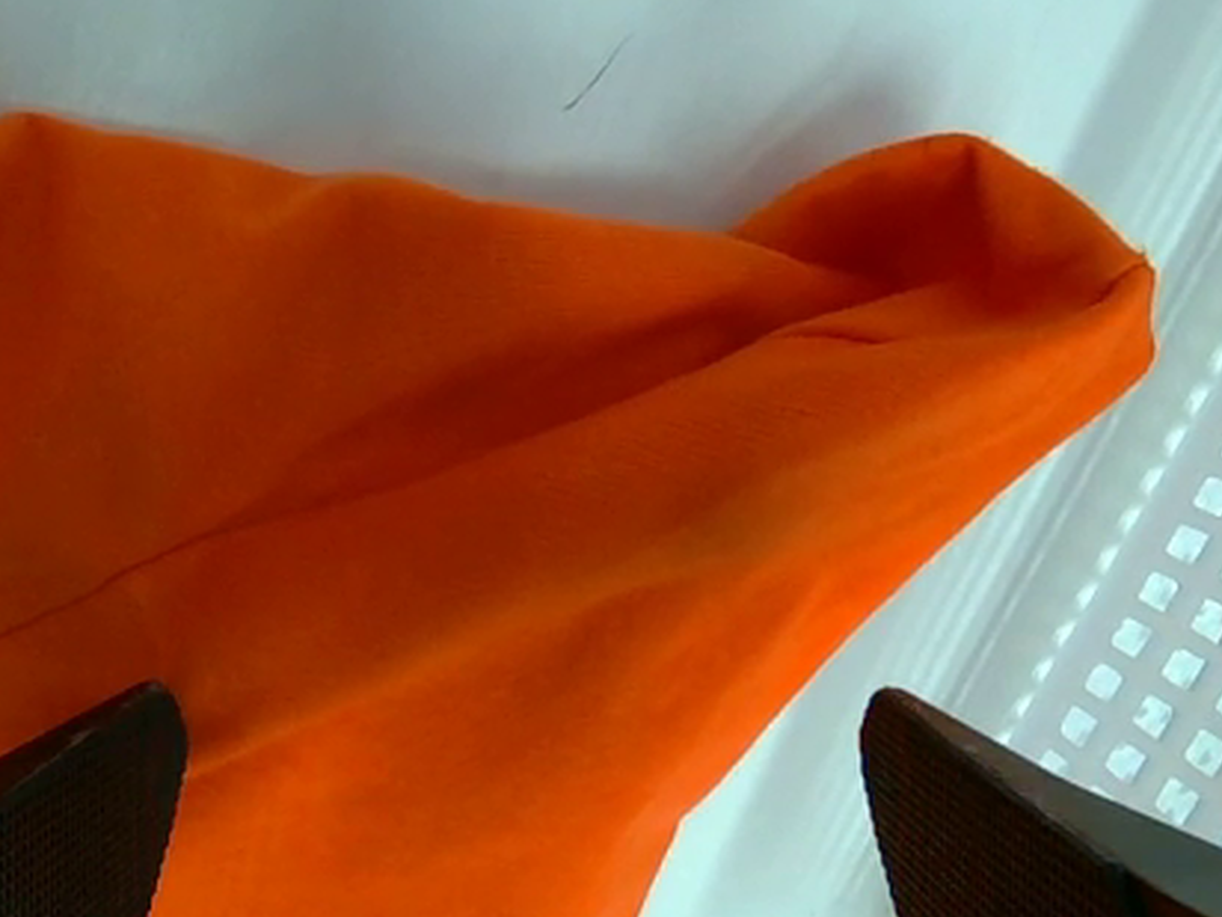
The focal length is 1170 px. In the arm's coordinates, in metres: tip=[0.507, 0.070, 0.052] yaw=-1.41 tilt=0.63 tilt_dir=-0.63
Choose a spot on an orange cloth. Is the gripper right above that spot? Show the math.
Orange cloth: at (481, 505)
Spot straight below the gripper: (477, 663)
Gap right in the picture: about 0.002 m
Gap up in the picture: about 0.022 m
Picture right, in the arm's axes = (cos(yaw), sin(yaw)) = (cos(-1.41), sin(-1.41)) = (0.160, -0.987)
Picture up, in the arm's axes = (-sin(yaw), cos(yaw)) = (0.987, 0.160)
Move = gap right * picture right + gap up * picture up = 0.002 * (0.160, -0.987) + 0.022 * (0.987, 0.160) = (0.022, 0.002) m
New position = tip + move = (0.507, 0.070) + (0.022, 0.002) = (0.529, 0.072) m
Distance to move = sqrt(0.022^2 + 0.002^2) = 0.022 m
Lined up (within 0.02 m)? 0.022 >= 0.02, so no
